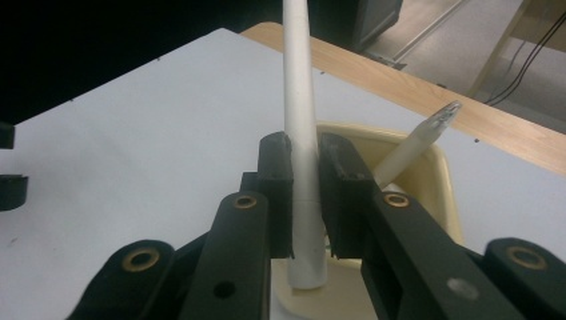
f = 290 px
Q1. please estimate depth for the white stick at [298, 120]
Use cm.
A1. 10.5 centimeters

Q2. What is the depth value of the spot at [83, 255] (cm)?
A2. 22.7 centimeters

Q3. Can you tell how far the spot at [358, 82] is from the camera (cm)?
A3. 41.0 centimeters

Q4. What's the spatial distance between the spot at [358, 82] and the spot at [83, 255] (cm)?
A4. 37.2 centimeters

Q5. If I'm looking through this camera, how far away is the spot at [122, 112] (cm)?
A5. 33.7 centimeters

Q6. Depth to the spot at [330, 22], please. Use cm.
A6. 138.7 centimeters

